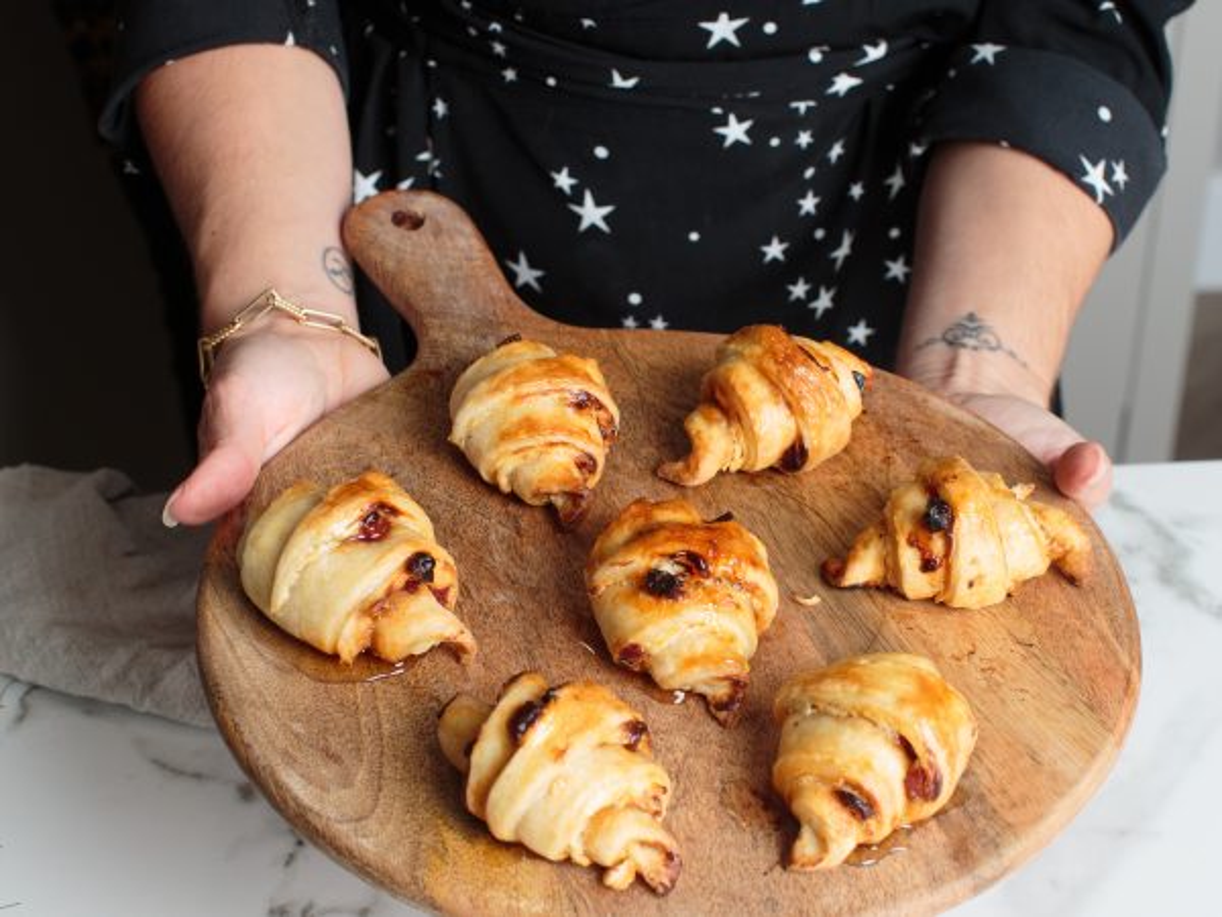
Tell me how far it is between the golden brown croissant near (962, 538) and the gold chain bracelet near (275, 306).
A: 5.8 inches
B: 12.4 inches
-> B
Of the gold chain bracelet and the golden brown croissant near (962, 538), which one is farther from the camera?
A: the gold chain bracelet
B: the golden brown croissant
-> A
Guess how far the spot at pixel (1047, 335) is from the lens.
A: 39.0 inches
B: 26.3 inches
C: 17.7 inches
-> A
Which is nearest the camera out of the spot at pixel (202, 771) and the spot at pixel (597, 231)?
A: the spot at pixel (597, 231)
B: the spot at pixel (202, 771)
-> B
